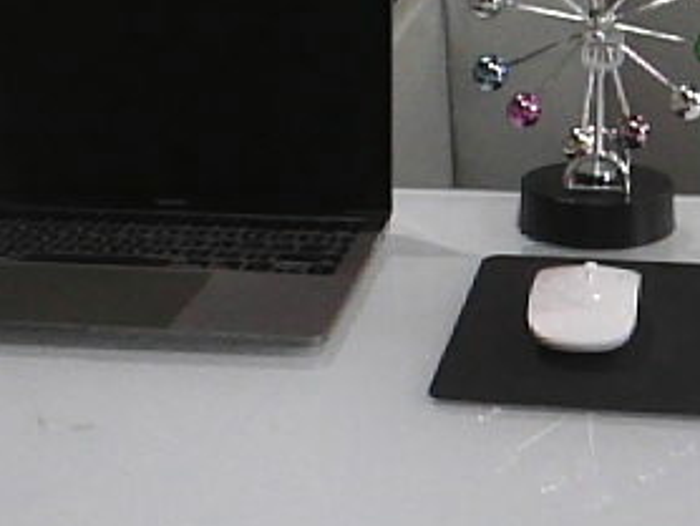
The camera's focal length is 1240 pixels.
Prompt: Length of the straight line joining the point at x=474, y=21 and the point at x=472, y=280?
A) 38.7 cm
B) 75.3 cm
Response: A

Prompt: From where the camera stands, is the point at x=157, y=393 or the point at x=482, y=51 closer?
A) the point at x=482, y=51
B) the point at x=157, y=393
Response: B

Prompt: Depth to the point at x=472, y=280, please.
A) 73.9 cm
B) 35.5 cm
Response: A

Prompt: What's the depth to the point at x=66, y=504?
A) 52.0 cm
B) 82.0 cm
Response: A

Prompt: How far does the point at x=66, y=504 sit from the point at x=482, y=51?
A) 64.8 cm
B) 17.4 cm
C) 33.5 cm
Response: A

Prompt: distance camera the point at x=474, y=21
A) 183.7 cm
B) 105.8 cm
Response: B

